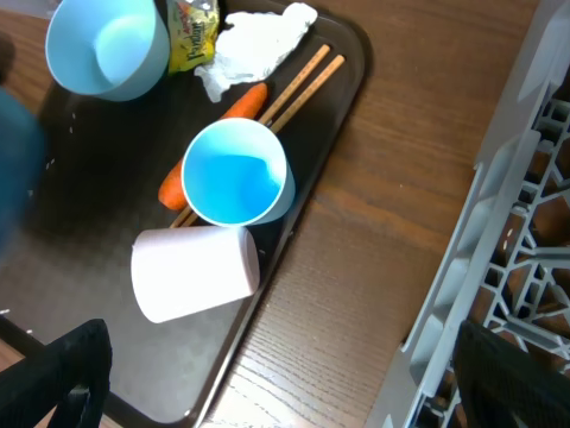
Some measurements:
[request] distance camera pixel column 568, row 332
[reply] Close to 27 centimetres.
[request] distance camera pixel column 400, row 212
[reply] Close to 32 centimetres.
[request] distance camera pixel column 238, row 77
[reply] Close to 35 centimetres.
